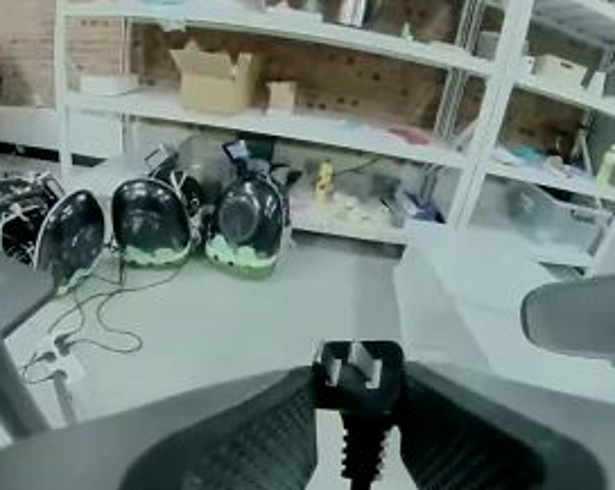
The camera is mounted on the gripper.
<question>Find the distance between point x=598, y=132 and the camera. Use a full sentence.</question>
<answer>From where the picture was taken, point x=598, y=132 is about 5.4 feet away.</answer>
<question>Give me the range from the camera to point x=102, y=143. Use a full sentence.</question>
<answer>Measured from the camera, point x=102, y=143 is 6.9 feet away.</answer>
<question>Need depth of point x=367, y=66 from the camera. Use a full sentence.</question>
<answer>Relative to the camera, point x=367, y=66 sits at a depth of 5.9 feet.</answer>
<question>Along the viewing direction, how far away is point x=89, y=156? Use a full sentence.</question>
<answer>From where the picture was taken, point x=89, y=156 is about 7.1 feet away.</answer>
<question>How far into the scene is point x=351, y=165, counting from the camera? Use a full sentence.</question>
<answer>Looking through the camera, point x=351, y=165 is about 6.8 feet away.</answer>
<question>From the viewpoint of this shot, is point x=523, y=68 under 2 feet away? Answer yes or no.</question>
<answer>no</answer>
